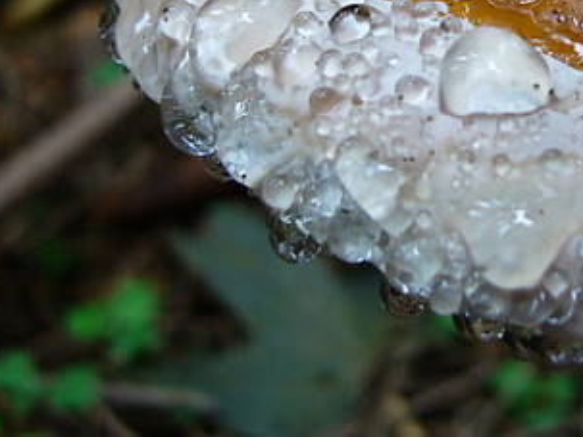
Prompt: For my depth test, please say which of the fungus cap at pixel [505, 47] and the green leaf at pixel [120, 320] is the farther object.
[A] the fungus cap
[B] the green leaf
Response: [B]

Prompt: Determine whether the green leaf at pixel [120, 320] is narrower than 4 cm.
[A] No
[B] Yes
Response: [B]

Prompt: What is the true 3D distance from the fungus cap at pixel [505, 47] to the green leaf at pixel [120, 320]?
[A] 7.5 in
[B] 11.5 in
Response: [A]

